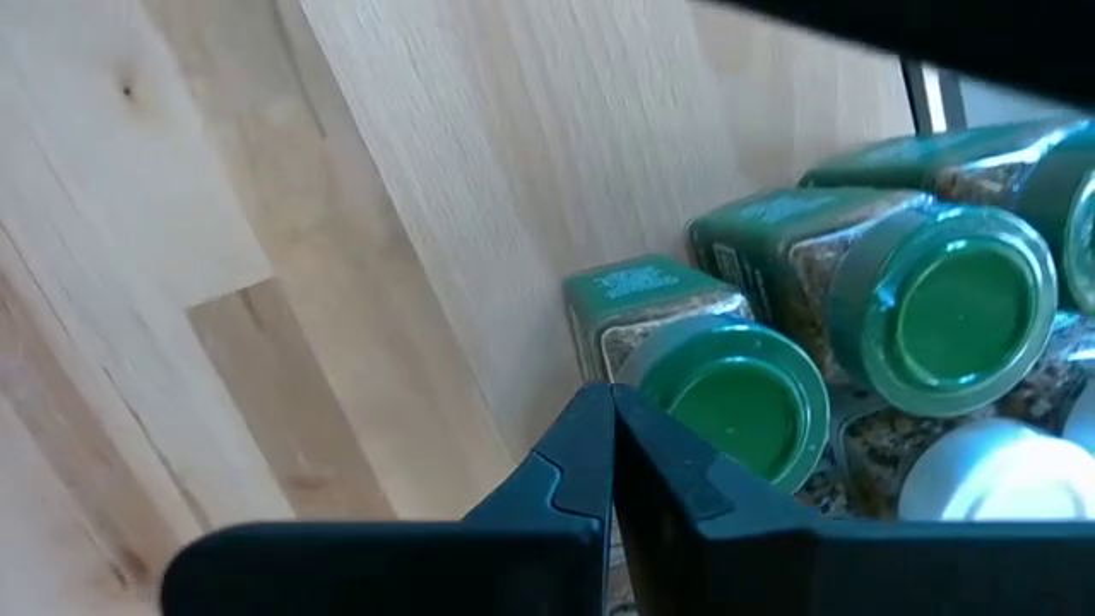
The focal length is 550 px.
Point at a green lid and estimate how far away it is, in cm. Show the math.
Location: (945, 279)
Edges: (942, 206), (942, 414)
Apparent size = 414 - 206 = 208 px
Real size ≈ 4.4 cm
Depth = focal length × real size / apparent size = 550 × 4.4 / 208 = 11.6 cm
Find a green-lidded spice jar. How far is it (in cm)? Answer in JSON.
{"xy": [902, 279], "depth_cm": 11.0}
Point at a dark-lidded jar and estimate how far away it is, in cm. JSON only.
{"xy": [1017, 168], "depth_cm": 12.8}
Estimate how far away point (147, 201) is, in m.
0.233
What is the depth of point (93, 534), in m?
0.263
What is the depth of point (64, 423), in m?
0.249
